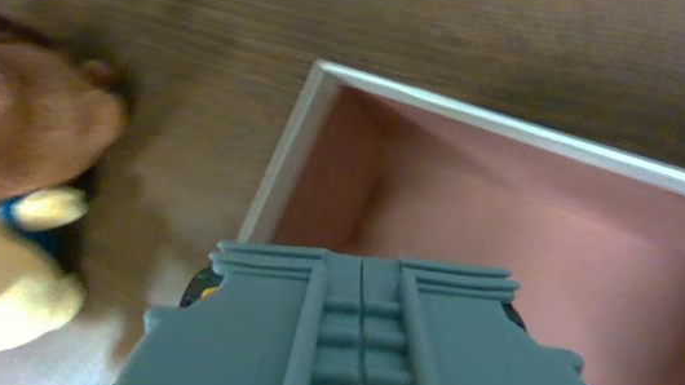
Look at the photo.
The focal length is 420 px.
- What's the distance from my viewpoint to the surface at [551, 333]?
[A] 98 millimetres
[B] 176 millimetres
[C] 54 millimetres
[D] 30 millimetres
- [B]
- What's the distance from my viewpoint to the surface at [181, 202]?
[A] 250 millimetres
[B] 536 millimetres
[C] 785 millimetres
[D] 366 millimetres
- [A]
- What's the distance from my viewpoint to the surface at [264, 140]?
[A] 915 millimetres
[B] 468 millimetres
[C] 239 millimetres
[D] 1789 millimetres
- [C]
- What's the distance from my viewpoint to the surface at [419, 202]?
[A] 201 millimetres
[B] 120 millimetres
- [A]
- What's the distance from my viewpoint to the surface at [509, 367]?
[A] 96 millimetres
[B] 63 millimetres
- [B]
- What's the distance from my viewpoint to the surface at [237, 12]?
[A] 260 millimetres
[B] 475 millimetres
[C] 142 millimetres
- [A]
